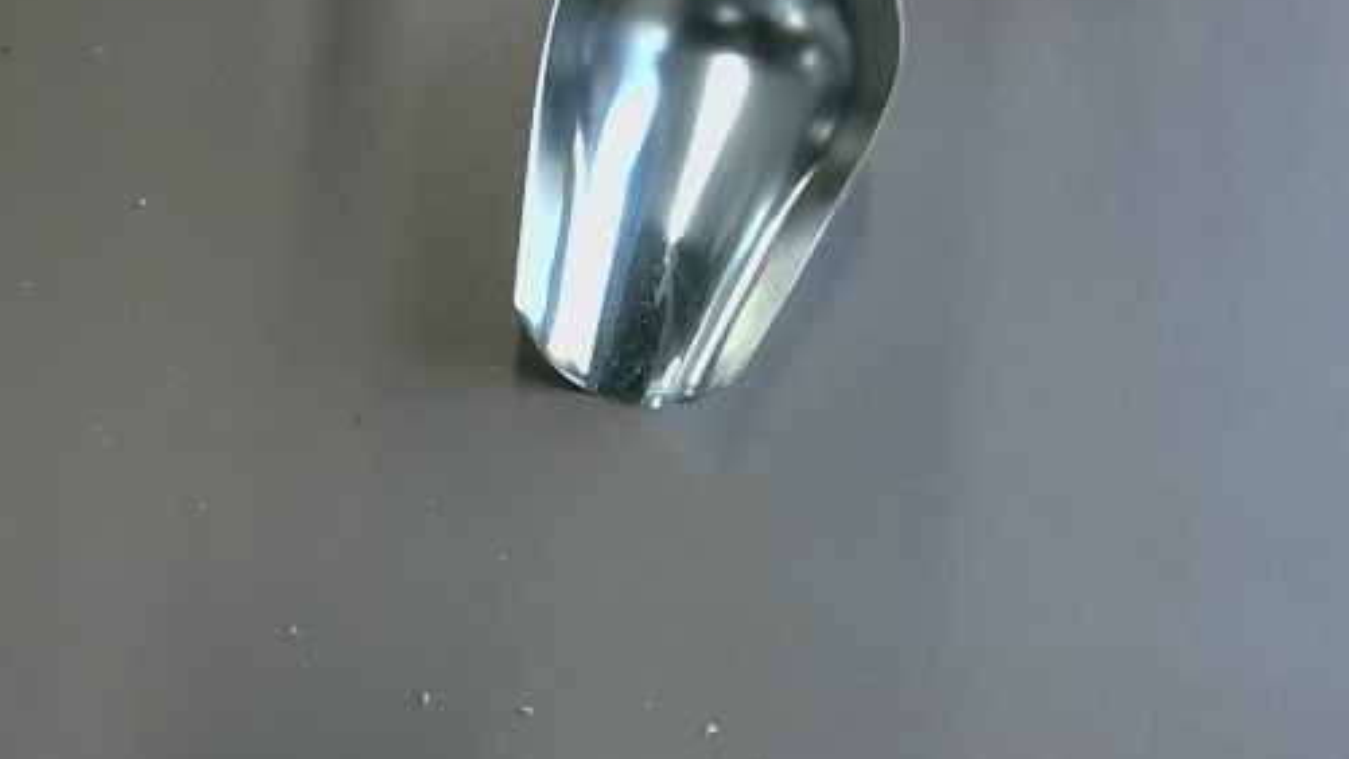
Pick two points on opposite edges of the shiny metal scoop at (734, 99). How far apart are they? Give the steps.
True span ≈ 9.4 cm
Edge pixels: (553, 9), (857, 160)
Apparent span = √((857 - 553)² + (160 - 9)²) = 339 px
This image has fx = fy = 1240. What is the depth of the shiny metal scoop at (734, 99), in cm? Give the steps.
Distance = focal length · true span / apparent span = 1240 · 9.4 / 339 = 34.4 cm
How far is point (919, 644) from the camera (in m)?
0.35
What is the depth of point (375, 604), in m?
0.36
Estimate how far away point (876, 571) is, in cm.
35.3
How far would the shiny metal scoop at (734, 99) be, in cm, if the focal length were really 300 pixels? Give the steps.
Distance = focal length · true span / apparent span = 300 · 9.4 / 339 = 8.3 cm
